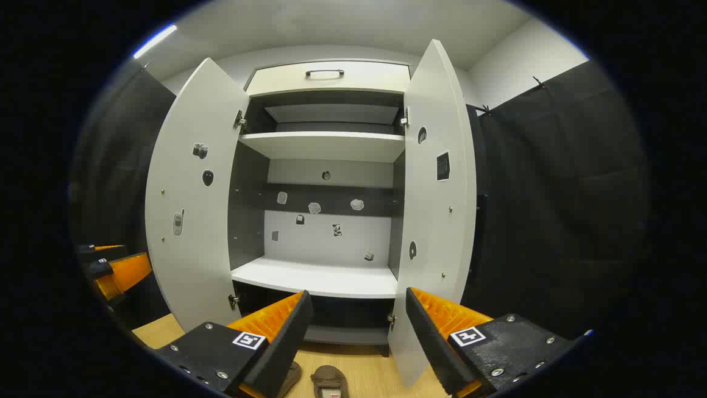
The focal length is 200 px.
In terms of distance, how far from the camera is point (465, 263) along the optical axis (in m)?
0.193

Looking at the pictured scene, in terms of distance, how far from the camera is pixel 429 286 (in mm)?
263

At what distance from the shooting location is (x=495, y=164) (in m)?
0.929

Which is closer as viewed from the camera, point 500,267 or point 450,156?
point 450,156

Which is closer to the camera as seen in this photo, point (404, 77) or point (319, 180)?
point (404, 77)

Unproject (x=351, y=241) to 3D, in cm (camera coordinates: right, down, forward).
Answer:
(-0.8, 18.7, 74.7)

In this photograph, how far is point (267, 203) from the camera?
0.751 metres

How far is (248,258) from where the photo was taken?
0.595 m

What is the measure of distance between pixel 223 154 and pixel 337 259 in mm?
592

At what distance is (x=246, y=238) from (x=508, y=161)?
1.387 meters

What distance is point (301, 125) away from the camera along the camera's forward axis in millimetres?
772

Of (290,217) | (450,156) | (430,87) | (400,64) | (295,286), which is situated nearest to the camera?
(450,156)

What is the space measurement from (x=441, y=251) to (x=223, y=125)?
58.8 cm

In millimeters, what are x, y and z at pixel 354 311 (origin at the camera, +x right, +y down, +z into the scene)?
(2, 483, 620)

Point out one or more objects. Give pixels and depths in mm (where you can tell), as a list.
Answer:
- drawer (330, 76): 512 mm
- shelves (325, 147): 614 mm
- shoe cabinet (325, 219): 751 mm
- floor (379, 377)

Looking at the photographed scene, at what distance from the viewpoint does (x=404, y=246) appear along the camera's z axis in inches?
17.36

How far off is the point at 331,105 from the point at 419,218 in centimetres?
53.5

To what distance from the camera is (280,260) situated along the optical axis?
2.245ft
